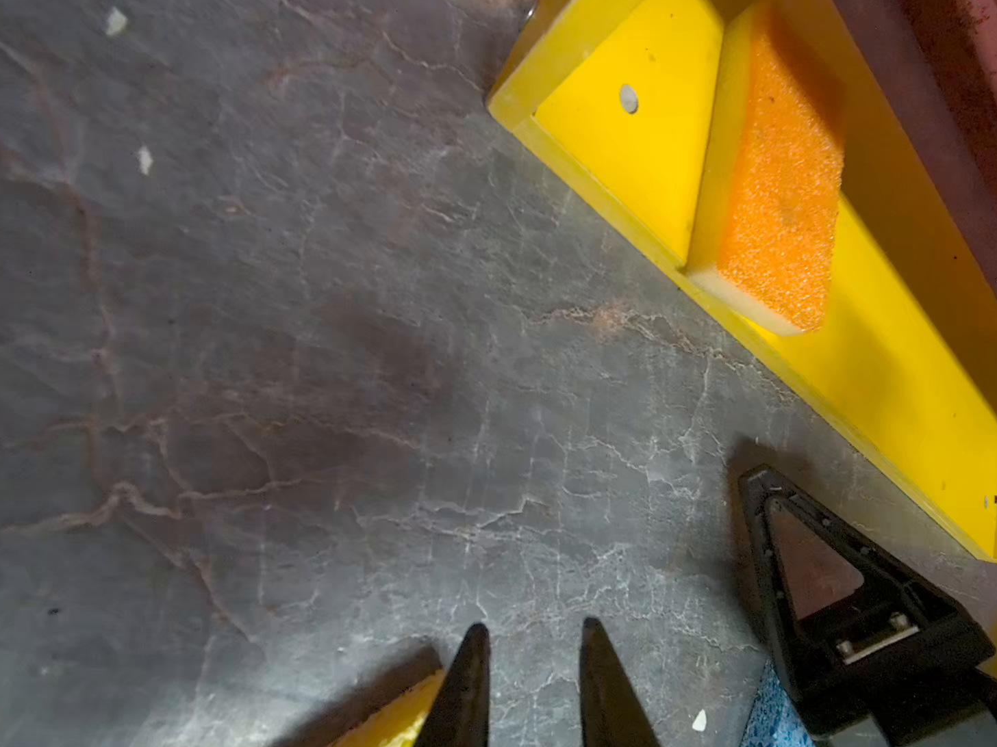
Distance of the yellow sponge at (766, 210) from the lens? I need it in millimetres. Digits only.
186
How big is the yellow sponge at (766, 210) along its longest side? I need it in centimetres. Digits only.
11.9
